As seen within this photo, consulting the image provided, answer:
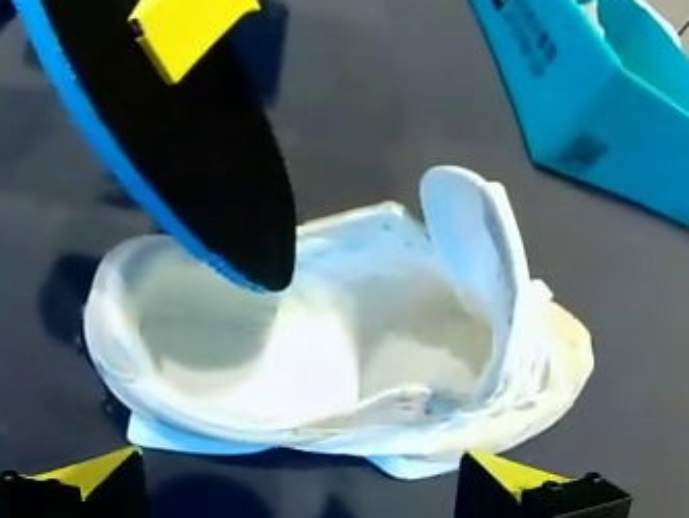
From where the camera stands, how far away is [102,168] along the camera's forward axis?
27.5cm

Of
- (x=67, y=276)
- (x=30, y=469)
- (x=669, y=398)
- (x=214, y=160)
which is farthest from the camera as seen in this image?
(x=669, y=398)

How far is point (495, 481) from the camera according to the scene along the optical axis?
85 millimetres

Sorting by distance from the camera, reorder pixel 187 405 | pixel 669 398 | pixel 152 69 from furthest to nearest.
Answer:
pixel 669 398 > pixel 187 405 > pixel 152 69

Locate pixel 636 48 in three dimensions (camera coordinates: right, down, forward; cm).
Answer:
(49.5, -36.2, 54.9)

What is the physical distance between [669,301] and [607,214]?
0.394 ft

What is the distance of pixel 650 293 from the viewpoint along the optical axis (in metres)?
0.37

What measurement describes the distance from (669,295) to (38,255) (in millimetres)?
580

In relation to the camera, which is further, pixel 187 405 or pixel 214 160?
pixel 187 405

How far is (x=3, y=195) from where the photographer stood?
244 mm

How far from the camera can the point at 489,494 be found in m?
0.09

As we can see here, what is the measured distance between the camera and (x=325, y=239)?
183 millimetres

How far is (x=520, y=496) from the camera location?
0.07m

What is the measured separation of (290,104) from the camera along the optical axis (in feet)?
1.14

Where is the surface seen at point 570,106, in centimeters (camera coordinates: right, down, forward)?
(20.8, -14.2, 34.5)

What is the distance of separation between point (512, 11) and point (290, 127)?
13.19 inches

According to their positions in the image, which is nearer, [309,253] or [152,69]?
[152,69]

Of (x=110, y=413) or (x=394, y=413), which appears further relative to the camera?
(x=110, y=413)

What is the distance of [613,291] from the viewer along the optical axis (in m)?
0.35

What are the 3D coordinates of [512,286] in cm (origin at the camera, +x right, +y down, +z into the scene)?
(4.7, 0.7, 11.6)

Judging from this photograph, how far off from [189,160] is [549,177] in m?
0.39

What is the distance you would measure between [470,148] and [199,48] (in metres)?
0.33

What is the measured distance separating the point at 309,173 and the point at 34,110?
0.24 m
